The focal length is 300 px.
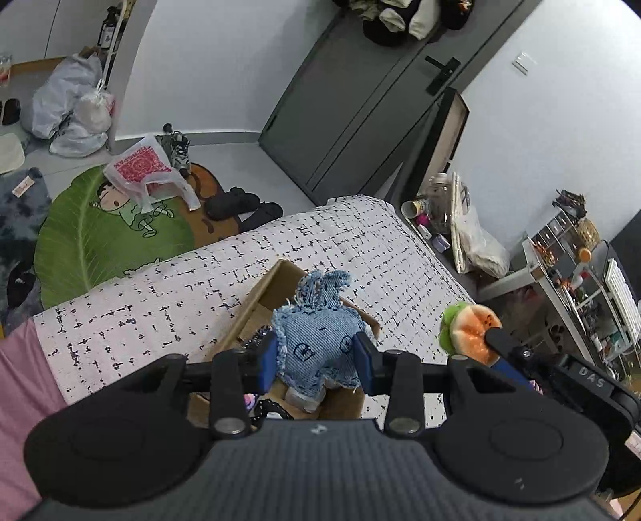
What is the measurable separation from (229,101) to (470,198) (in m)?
1.22

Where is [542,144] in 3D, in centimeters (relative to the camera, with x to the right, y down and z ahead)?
(90.7, -50.1, 87.2)

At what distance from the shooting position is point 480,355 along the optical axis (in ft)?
0.64

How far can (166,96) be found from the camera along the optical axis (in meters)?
0.99

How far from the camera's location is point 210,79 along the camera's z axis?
107.6cm

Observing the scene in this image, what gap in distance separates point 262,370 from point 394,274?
0.58m

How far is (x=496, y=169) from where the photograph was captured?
1.03m

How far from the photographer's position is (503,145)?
3.219 ft

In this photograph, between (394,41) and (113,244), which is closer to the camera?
(113,244)

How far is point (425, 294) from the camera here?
26.42 inches

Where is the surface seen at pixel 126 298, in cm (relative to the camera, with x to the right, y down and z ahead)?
(-22.5, 3.5, 29.9)

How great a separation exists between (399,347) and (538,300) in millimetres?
858

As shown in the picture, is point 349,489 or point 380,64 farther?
point 380,64

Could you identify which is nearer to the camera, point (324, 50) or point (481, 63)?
point (481, 63)

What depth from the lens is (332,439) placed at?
56mm

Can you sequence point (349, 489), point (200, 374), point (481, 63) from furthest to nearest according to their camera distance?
1. point (481, 63)
2. point (200, 374)
3. point (349, 489)

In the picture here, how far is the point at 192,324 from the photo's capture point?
1.113 ft

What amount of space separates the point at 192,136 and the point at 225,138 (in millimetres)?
227

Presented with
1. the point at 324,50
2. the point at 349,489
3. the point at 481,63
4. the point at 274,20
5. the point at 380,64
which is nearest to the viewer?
the point at 349,489

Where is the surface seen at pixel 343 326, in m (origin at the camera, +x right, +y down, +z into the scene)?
(0.013, 0.030, 0.152)

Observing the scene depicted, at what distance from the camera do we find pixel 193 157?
1283 mm

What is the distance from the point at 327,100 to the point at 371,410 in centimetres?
144.6

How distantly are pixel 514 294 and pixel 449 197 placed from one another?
1.592 ft
